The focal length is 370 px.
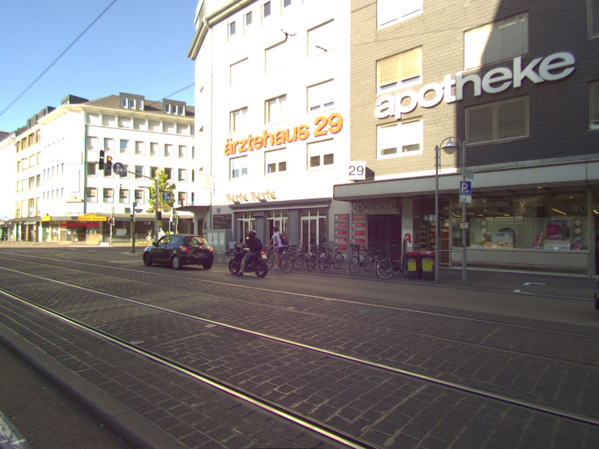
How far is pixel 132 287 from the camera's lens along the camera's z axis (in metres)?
9.68

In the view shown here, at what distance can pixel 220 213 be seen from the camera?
25.3 metres

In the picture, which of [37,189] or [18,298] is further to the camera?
[37,189]

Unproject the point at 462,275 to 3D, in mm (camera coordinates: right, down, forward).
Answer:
(5967, 1815, 13965)

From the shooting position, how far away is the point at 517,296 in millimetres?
9764

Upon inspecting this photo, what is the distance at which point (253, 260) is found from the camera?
13.2 meters

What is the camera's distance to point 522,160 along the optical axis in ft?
46.2

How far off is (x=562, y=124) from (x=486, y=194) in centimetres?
329

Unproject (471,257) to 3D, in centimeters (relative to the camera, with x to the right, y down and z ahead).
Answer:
(684, 127, 1516)

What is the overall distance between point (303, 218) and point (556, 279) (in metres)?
11.8

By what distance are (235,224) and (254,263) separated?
38.5 feet

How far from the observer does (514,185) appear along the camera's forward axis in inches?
506

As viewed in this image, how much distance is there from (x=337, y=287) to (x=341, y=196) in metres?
6.80

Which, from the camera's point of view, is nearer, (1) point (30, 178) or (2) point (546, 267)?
(2) point (546, 267)

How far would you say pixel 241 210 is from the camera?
78.5 ft

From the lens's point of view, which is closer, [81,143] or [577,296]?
[577,296]

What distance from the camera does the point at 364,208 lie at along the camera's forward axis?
1816 cm

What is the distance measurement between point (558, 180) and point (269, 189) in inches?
565

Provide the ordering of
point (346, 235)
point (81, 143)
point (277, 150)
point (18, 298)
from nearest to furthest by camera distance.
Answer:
1. point (18, 298)
2. point (346, 235)
3. point (277, 150)
4. point (81, 143)

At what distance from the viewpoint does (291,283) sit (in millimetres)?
12017

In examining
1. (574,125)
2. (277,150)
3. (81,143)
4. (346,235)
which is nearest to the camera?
(574,125)

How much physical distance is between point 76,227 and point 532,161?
48.1m

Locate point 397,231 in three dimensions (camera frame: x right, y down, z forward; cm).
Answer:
(504, 32, 1944)
